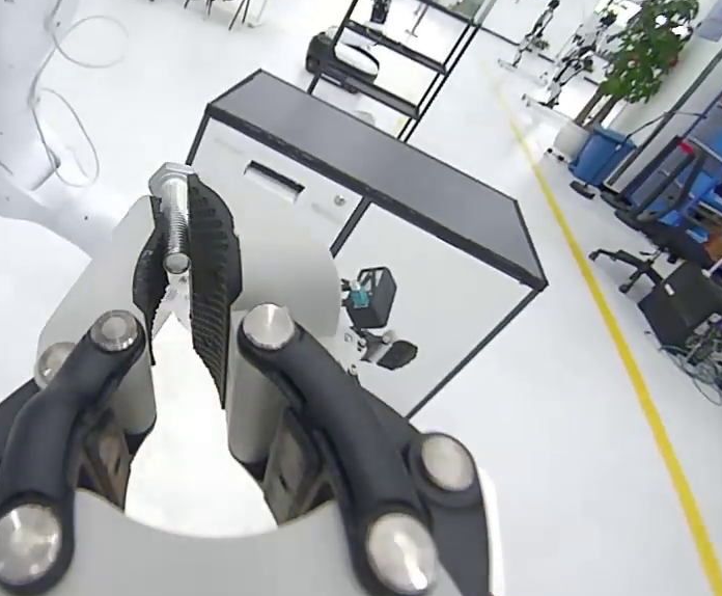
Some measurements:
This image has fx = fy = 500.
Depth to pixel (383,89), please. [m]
3.604 m.

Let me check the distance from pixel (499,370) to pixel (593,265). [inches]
72.2 in.

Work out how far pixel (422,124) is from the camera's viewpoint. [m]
4.561 m.

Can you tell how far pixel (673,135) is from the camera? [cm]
498.7 cm.

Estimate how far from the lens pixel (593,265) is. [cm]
389.5 cm.

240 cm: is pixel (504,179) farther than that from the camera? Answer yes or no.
Yes.

